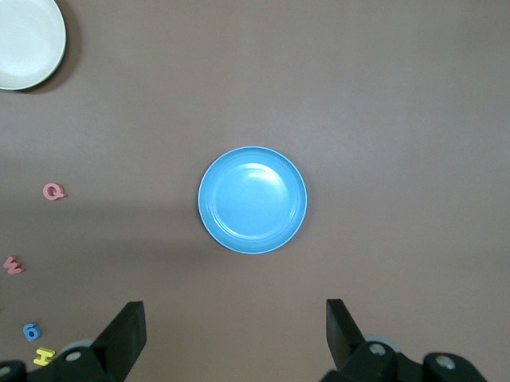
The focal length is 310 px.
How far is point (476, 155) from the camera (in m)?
0.58
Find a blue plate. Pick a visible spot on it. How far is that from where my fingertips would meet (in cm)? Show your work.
Where the fingertips would meet: pixel (236, 304), depth ≈ 16.4 cm
Blue plate: pixel (252, 191), depth ≈ 57.5 cm
Forward = object depth − fingertip depth = 57.5 − 16.4 = 41.1 cm
Right of the fingertips ≈ 0.2 cm
Down from the fingertips ≈ -6.1 cm
Total distance = √(forward² + right² + down²) = √(41.1² + 0.2² + (-6.1)²) = 41.6 cm
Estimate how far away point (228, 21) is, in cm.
56.0
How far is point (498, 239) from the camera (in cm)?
58.9
